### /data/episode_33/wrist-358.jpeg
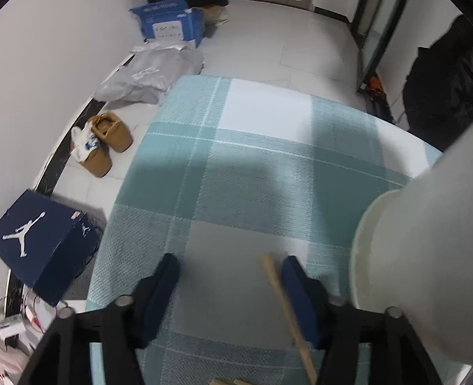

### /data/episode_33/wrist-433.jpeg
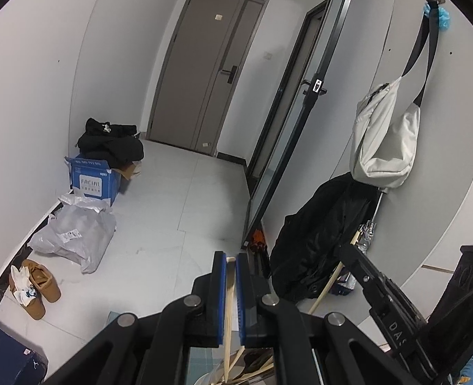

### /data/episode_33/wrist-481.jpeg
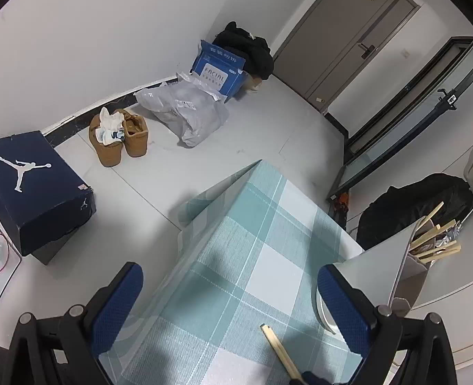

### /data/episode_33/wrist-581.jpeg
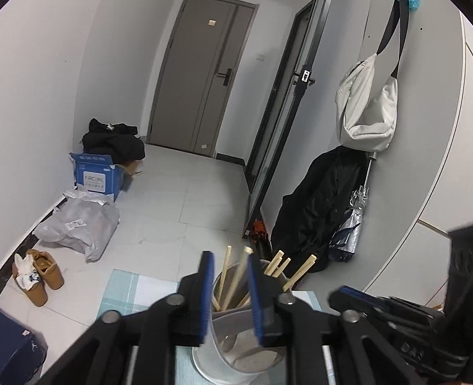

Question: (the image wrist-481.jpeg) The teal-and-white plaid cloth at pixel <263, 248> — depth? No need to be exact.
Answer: around 249 millimeters

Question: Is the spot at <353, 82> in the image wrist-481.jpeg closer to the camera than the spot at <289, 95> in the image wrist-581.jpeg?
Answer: no

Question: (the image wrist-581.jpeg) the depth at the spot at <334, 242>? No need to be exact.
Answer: around 544 millimeters

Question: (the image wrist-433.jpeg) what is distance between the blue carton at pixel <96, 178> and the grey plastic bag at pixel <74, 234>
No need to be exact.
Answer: around 404 millimeters

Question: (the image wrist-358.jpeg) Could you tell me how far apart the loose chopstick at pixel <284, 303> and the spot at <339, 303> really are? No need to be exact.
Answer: around 44 millimeters

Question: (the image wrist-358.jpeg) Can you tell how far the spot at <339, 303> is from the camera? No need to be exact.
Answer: around 71 millimeters

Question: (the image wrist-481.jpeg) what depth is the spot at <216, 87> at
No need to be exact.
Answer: around 1133 millimeters

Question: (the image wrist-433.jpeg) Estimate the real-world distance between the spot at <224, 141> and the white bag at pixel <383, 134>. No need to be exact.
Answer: around 2089 millimeters

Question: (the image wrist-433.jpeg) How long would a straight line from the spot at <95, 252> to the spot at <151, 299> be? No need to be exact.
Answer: around 312 millimeters

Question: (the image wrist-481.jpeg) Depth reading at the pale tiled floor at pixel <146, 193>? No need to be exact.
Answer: around 660 millimeters

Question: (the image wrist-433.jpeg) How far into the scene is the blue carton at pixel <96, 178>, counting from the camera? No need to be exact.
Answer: around 996 millimeters

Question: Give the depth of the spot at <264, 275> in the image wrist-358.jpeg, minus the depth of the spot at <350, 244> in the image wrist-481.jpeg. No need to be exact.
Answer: -242 millimeters

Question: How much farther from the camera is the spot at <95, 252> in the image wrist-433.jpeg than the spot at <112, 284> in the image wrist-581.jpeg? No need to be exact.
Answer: 425 millimeters

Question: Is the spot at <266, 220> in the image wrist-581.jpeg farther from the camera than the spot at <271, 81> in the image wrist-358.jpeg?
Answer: yes

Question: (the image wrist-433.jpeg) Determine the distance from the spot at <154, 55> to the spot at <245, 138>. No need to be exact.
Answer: around 1377 millimeters

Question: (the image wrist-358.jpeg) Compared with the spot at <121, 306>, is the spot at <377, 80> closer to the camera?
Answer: no

